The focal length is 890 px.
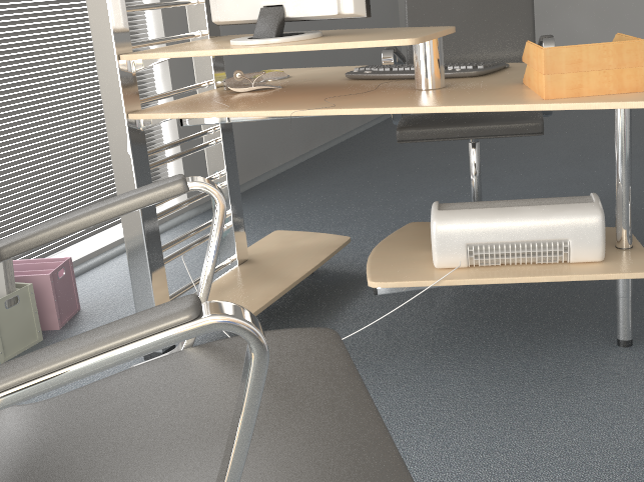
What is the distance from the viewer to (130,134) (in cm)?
243

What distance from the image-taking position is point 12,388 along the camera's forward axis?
2.40 ft

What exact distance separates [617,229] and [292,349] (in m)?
1.36

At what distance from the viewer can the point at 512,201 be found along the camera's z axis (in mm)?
2297

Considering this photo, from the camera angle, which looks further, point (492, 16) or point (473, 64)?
point (492, 16)

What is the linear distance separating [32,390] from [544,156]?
4.32m

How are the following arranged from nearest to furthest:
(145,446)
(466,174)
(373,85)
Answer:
(145,446) → (373,85) → (466,174)

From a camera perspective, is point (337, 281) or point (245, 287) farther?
point (337, 281)

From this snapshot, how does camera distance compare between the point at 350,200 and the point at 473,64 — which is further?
the point at 350,200

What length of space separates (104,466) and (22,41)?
2.64 meters

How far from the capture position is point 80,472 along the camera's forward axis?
1.05 metres

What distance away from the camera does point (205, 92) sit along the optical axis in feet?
8.94

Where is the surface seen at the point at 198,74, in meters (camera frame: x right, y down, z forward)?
(-0.39, -0.53, 2.82)

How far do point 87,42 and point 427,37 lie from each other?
2.02m

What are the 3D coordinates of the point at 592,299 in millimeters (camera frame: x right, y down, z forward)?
(843, 183, 2747)

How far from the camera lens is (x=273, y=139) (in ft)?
16.3

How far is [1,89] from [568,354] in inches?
86.0

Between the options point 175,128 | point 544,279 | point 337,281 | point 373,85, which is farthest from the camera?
point 175,128

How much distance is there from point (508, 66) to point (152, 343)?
2094mm

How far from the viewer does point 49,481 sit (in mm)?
1056

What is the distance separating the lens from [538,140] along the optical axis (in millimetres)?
5191

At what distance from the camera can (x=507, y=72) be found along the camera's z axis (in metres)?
2.51

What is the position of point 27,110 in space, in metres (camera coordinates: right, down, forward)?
(-1.10, -0.49, 3.36)
